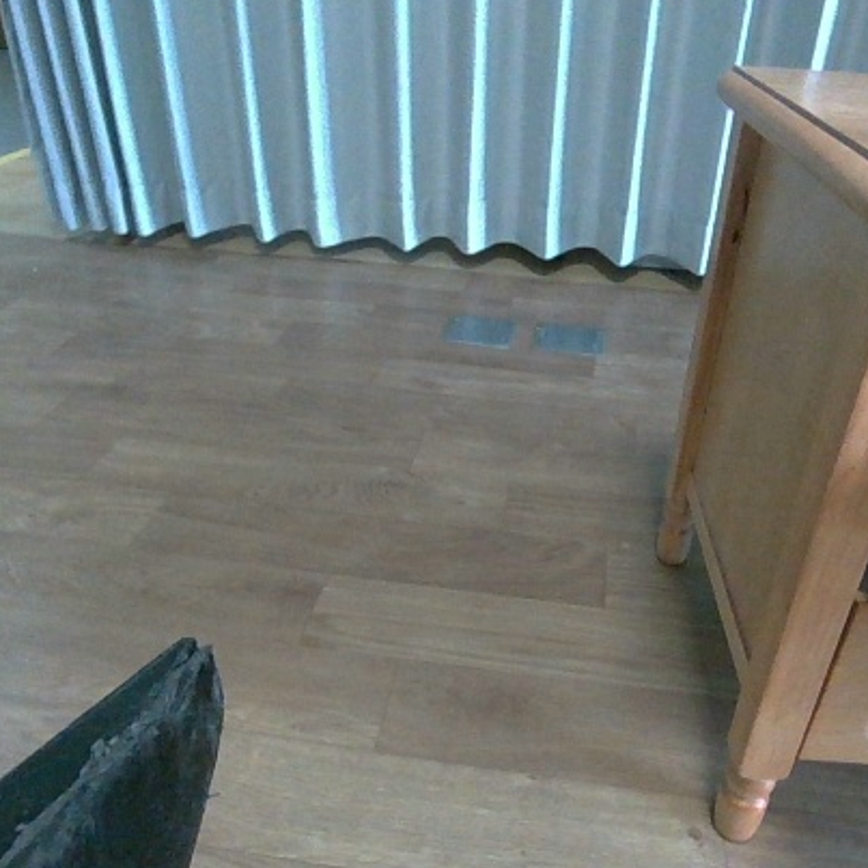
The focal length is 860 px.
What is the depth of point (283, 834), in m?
0.677
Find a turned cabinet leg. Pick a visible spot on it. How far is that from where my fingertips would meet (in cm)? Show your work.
Where the fingertips would meet: pixel (562, 657), depth ~ 10.2 cm
Turned cabinet leg: pixel (742, 804), depth ~ 65.4 cm
Ahead = object depth - fingertip depth = 65.4 - 10.2 = 55.2 cm
Right of the fingertips ~ 19.3 cm
Down from the fingertips ~ 21.3 cm
Distance = sqrt(ahead**2 + right**2 + down**2) = sqrt(55.2**2 + 19.3**2 + 21.3**2) = 62.2 cm
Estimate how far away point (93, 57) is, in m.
1.728
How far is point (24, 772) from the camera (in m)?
0.073
